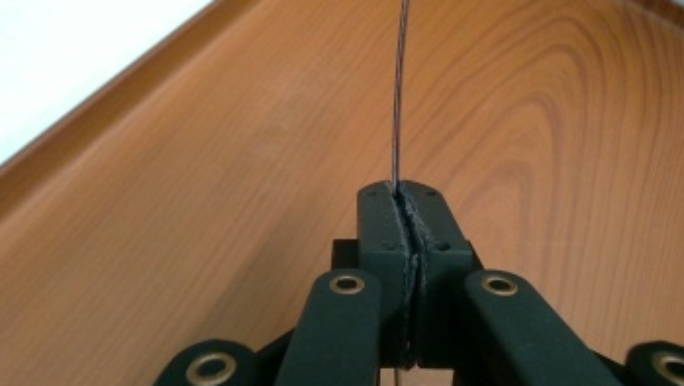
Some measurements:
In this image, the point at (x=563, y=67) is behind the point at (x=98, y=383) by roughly 10 centimetres.
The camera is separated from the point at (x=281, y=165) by 16 centimetres.
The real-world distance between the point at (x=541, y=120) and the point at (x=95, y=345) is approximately 19 centimetres.
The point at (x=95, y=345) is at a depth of 12 centimetres.
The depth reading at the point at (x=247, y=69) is 17 centimetres.
